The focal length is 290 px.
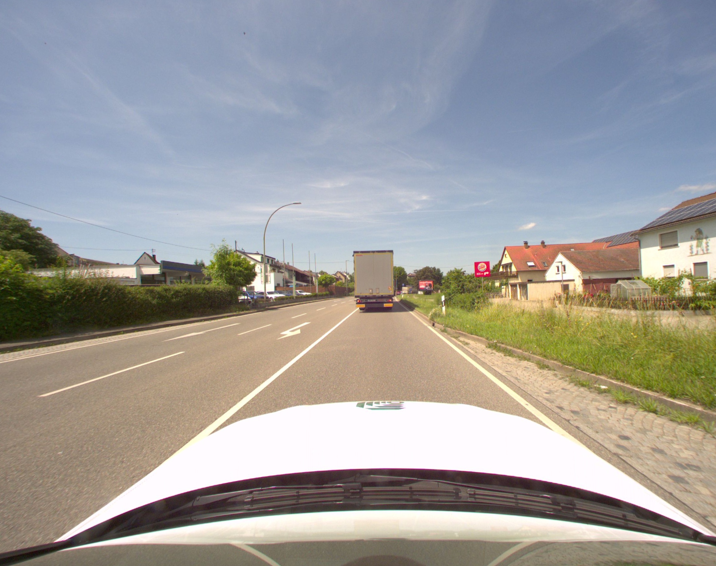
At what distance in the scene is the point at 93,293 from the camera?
41.6ft

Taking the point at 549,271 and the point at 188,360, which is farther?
the point at 549,271

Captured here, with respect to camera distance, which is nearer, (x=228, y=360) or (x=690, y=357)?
(x=690, y=357)

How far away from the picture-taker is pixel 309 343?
337 inches

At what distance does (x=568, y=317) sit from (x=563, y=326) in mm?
512

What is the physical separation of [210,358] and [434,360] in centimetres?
508

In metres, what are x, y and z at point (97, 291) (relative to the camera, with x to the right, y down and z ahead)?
(-10.61, 0.34, 12.77)

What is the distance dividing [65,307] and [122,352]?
588cm

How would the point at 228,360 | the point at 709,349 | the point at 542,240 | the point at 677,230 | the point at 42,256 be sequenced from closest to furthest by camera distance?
the point at 709,349 → the point at 228,360 → the point at 677,230 → the point at 42,256 → the point at 542,240

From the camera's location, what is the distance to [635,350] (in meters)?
4.77

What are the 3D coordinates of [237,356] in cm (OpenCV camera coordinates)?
(-284, 173, 714)

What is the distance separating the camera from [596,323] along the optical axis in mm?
6034

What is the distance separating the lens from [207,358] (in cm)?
688

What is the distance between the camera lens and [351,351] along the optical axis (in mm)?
7266

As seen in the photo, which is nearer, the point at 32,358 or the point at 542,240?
the point at 32,358

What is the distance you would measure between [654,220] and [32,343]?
41.8m

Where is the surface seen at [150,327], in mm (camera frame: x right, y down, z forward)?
(-9096, 1948, 13537)

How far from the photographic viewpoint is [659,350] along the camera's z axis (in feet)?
14.7

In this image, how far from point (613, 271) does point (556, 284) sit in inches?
260

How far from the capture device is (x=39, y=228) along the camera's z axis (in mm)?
41811

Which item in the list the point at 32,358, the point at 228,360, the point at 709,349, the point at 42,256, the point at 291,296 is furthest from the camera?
the point at 42,256

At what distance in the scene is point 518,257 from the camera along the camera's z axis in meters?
50.8

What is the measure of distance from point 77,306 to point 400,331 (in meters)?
12.4
